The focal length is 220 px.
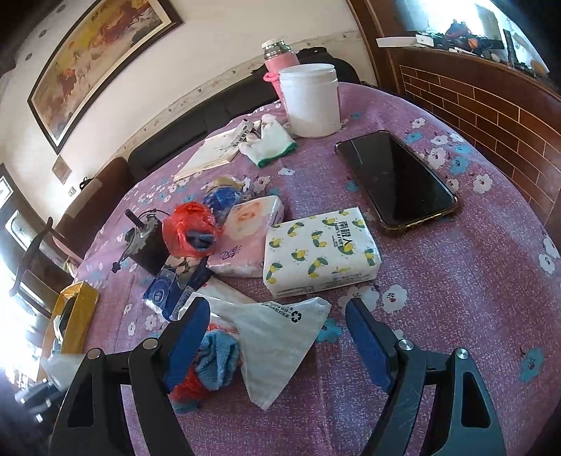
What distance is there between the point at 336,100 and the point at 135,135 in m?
1.91

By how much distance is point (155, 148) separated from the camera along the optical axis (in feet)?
4.42

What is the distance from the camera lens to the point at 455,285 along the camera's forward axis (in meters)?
0.10

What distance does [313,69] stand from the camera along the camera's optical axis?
8.51 inches

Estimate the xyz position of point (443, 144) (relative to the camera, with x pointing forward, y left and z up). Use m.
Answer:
(0.153, -0.169, 0.099)

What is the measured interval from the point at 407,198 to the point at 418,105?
1.00 metres

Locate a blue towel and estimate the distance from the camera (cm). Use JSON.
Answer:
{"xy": [217, 361], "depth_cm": 10.1}

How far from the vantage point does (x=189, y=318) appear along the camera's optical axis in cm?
8.7

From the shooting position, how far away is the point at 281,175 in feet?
0.80

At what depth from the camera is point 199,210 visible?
18.4cm

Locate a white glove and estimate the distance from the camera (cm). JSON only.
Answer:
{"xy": [268, 140], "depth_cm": 28.3}

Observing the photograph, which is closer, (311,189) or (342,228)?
(342,228)

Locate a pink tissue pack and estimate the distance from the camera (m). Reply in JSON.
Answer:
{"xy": [247, 235], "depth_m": 0.173}

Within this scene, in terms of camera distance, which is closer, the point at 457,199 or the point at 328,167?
the point at 457,199

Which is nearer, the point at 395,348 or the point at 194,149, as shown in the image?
the point at 395,348

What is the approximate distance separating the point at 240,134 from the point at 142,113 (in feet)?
5.34

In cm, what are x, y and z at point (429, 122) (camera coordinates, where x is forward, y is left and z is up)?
(17.6, -17.9, 14.1)

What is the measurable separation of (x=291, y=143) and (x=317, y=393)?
270 mm

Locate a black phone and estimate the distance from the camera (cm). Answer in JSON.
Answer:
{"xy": [396, 179], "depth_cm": 17.0}

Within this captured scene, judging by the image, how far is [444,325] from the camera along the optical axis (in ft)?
0.30

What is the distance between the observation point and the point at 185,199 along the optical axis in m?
0.35

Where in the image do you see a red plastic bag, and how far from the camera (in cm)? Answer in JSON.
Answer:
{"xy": [191, 228], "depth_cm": 17.1}

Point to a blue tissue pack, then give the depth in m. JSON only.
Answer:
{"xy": [168, 291], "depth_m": 0.174}
